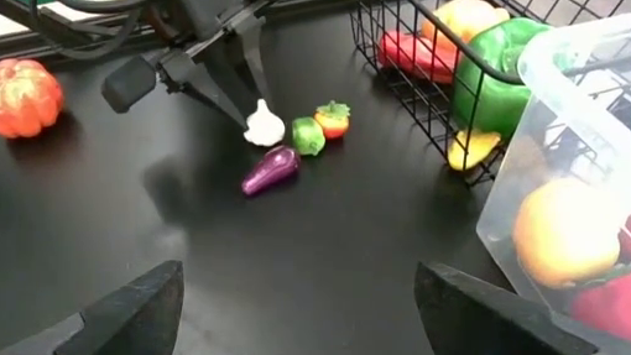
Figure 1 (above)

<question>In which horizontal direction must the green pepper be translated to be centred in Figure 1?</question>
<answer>left</answer>
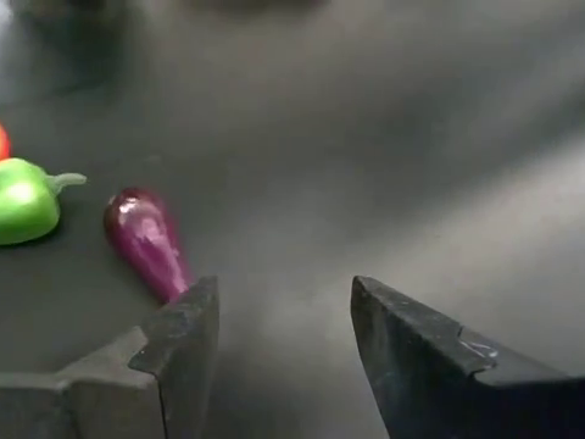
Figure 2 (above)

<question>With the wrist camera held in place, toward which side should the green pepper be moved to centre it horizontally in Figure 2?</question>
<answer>right</answer>
